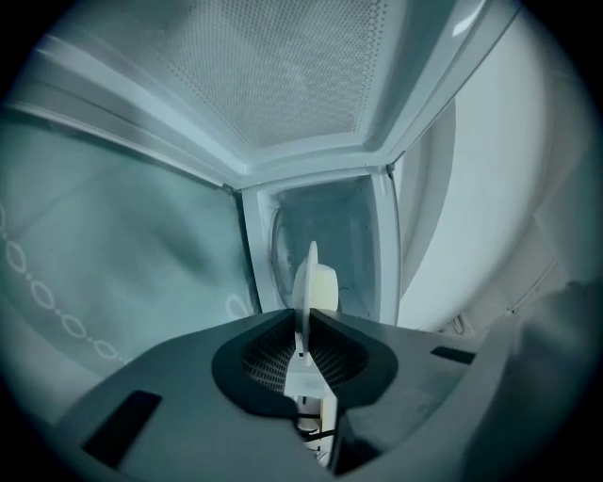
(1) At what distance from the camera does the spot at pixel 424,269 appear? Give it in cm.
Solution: 77.3 cm.
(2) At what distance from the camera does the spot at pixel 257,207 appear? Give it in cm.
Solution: 22.7 cm.
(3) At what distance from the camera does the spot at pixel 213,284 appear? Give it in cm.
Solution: 16.7 cm.
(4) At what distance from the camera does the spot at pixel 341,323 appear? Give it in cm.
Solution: 7.5 cm.
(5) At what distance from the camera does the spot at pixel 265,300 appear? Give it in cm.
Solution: 24.8 cm.
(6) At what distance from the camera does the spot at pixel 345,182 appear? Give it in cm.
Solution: 23.6 cm.
